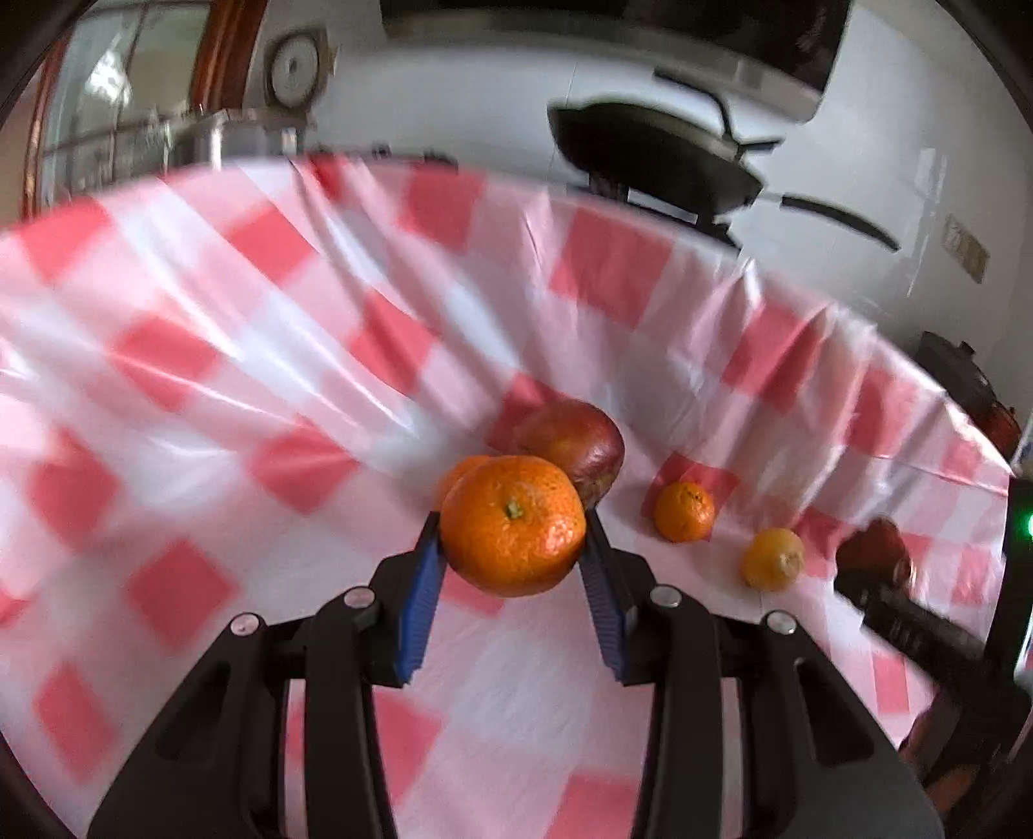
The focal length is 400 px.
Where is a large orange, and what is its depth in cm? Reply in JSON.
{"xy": [514, 525], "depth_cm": 10.1}
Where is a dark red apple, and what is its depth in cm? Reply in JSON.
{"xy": [575, 446], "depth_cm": 20.5}
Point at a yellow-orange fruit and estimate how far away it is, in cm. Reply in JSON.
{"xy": [773, 559], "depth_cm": 19.5}
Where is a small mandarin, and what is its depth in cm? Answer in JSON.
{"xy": [685, 512], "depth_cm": 22.4}
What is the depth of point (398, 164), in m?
0.218
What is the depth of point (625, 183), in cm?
39.9
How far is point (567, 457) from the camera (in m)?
0.204
